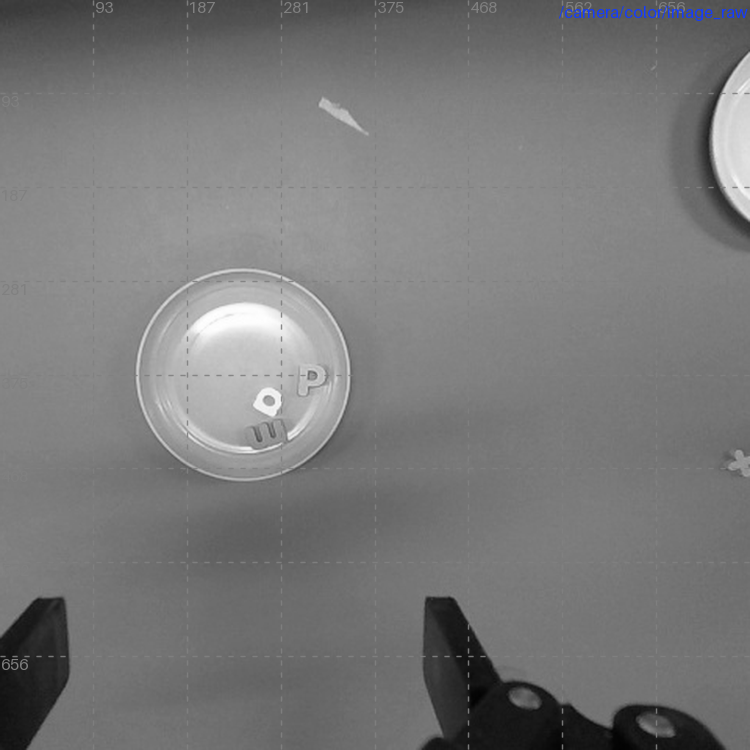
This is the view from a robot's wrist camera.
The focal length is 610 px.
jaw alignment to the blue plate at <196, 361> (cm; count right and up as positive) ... (-8, 5)
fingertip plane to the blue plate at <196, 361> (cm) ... 42
